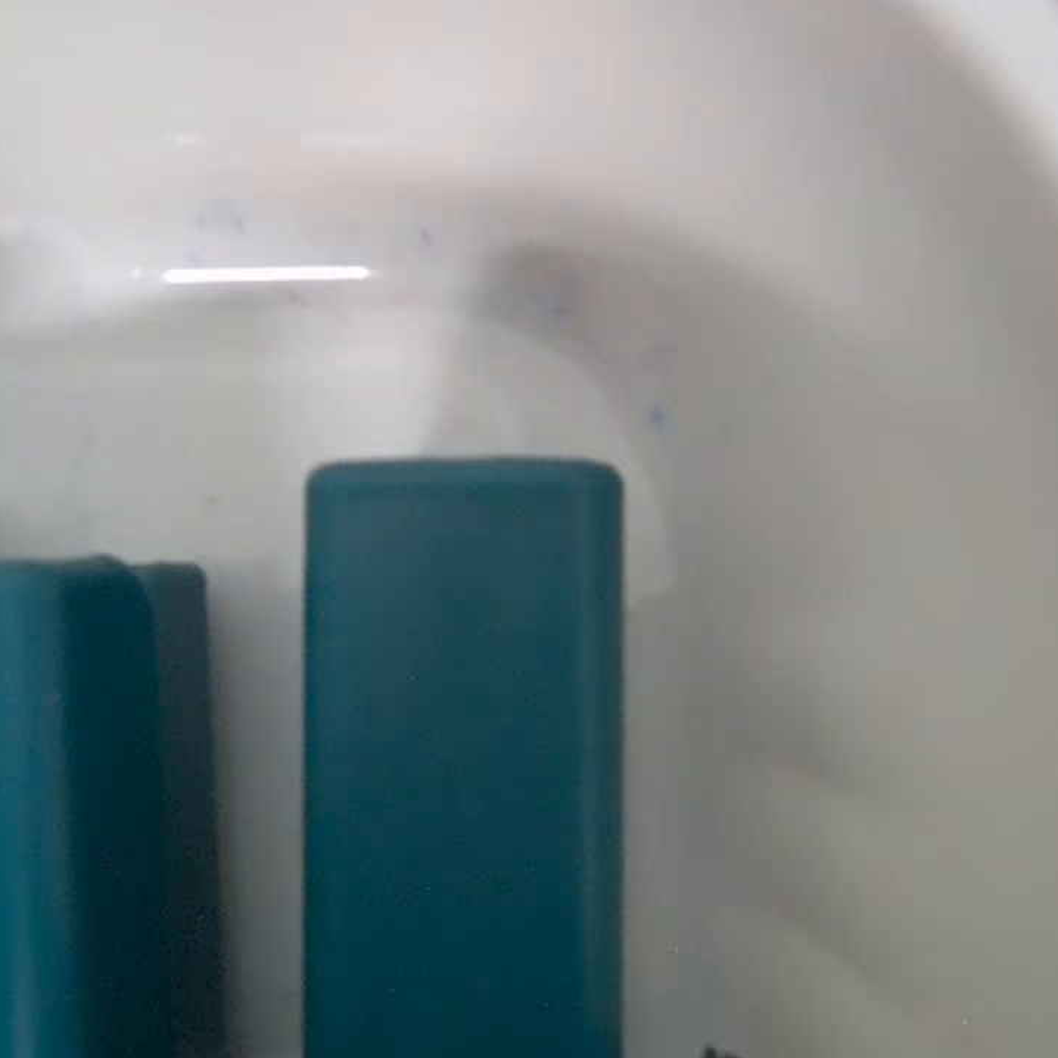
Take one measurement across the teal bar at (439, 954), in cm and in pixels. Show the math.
Real span ≈ 2.6 cm
Edge pixels: (305, 954), (618, 954)
Span in pixels = 618 - 305 = 313 px
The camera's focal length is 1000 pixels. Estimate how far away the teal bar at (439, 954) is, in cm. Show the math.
Depth = focal length · real span / span in pixels = 1000 · 2.6 / 313 = 8.3 cm
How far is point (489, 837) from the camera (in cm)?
8.3
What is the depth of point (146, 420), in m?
0.116
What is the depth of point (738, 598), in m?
0.113
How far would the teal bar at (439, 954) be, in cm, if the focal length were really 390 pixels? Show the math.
Depth = focal length · real span / span in pixels = 390 · 2.6 / 313 = 3.2 cm
